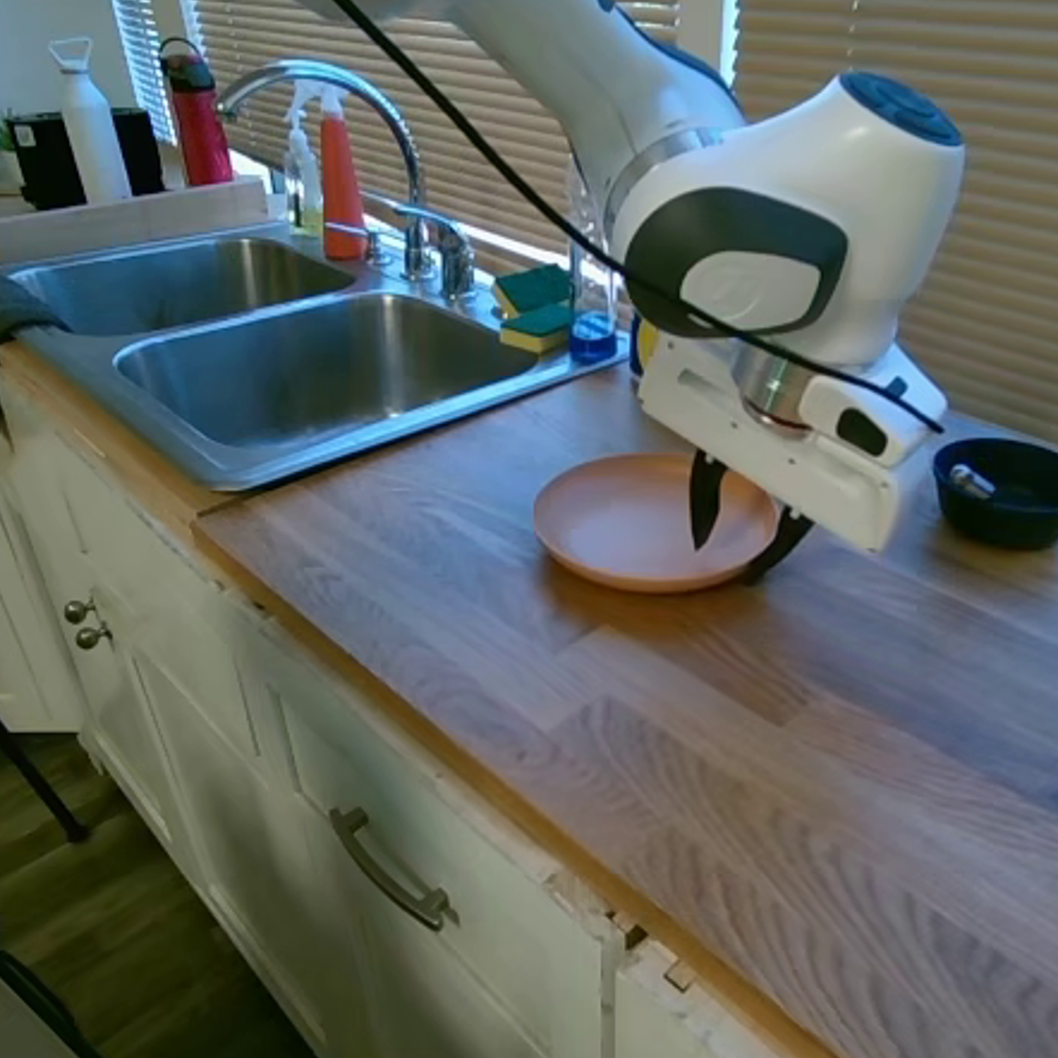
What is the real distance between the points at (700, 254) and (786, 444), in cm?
18.6
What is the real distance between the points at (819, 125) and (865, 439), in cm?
17.1
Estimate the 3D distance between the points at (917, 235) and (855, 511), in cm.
17.6
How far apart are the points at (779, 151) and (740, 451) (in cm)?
21.6
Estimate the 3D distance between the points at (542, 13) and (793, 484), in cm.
30.3
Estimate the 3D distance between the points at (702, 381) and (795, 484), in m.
0.089
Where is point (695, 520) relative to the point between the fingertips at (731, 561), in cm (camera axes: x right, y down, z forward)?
-2.8, -3.0, -1.4
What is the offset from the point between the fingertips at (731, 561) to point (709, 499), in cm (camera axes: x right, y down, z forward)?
-2.0, -4.5, -3.5
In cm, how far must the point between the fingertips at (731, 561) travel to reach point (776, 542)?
6.2
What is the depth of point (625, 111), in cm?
48.9
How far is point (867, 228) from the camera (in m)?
0.455
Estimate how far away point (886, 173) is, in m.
0.438
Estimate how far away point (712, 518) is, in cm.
68.7
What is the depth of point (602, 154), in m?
0.493
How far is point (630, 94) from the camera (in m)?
0.492
